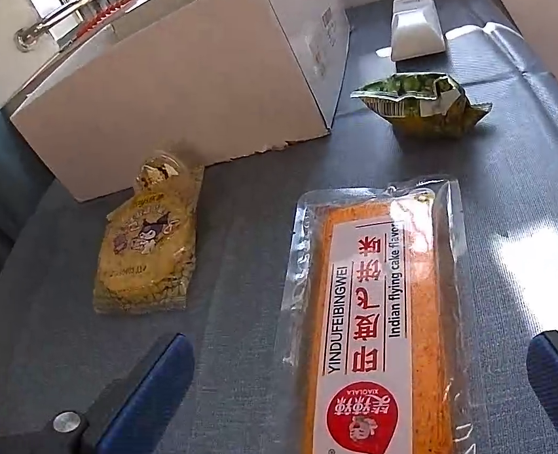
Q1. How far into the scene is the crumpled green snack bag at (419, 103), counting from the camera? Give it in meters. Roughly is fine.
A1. 0.20 m

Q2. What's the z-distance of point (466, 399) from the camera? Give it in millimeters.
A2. 123 mm

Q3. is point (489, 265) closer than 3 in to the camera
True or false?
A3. false

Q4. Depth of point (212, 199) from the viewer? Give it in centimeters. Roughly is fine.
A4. 28 cm

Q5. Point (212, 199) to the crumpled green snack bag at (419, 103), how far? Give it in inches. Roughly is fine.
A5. 6 in

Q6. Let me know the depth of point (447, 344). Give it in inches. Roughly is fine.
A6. 5 in

